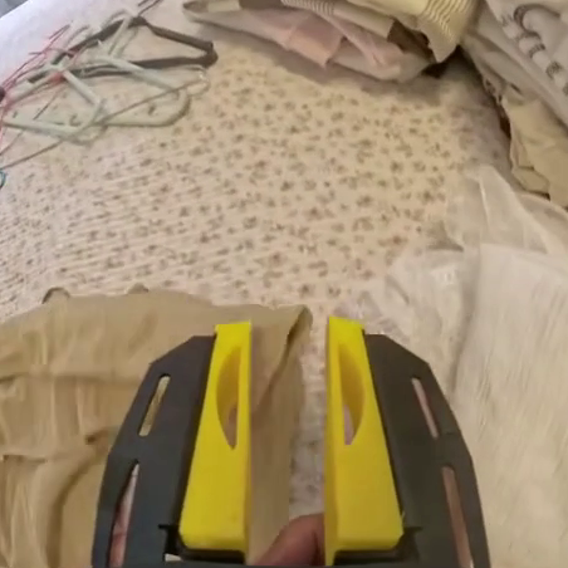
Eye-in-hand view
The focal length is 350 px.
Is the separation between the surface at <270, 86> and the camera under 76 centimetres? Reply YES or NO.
YES.
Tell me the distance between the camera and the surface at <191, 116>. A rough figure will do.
42 centimetres.
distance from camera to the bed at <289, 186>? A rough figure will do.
37 centimetres.
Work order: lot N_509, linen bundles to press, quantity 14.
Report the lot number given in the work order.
The lot number is N_509.
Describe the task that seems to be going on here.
Clothes seem to be getting sorted or folded on a bed.
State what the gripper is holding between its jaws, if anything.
nothing clearly held
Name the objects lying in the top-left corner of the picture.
clothes hangers
